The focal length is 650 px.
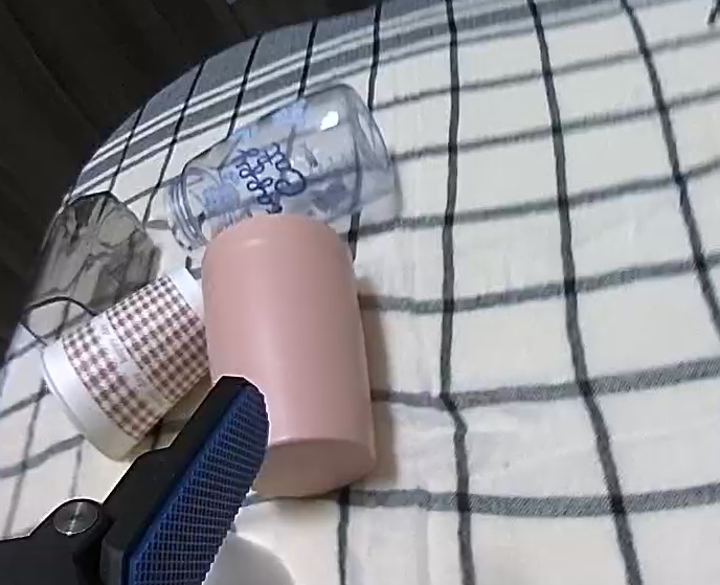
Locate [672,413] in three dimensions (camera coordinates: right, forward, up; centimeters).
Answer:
(11.5, 22.0, -4.9)

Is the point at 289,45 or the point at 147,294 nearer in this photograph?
the point at 147,294

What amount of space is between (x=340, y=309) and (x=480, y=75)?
0.21m

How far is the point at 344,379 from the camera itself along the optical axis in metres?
0.25

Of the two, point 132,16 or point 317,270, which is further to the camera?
point 132,16

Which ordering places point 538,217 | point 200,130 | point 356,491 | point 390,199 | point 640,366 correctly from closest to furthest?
point 640,366
point 356,491
point 538,217
point 390,199
point 200,130

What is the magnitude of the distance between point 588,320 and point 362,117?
0.15m

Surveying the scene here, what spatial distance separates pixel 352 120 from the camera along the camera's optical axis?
12.44 inches

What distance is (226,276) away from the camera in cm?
27.4

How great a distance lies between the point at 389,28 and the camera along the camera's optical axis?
0.47m

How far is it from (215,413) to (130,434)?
227 millimetres

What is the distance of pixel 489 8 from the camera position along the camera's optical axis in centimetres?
43.1

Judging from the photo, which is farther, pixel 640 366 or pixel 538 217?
pixel 538 217

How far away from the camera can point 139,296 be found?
0.32 m

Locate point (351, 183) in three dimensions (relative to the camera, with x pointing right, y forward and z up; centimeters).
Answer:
(-0.5, 32.5, 5.5)

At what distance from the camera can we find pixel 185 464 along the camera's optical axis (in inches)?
3.64

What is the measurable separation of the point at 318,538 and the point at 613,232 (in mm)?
190

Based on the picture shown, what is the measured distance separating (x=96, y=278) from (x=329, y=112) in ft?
0.55

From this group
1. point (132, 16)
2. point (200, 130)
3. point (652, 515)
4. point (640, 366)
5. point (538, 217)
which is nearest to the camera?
point (652, 515)

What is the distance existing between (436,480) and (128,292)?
0.23 m

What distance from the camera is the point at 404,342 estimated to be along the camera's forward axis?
29.9cm

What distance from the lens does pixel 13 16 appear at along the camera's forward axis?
2.984 ft

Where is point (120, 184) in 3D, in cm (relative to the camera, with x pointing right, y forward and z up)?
(-20.3, 50.8, 8.3)
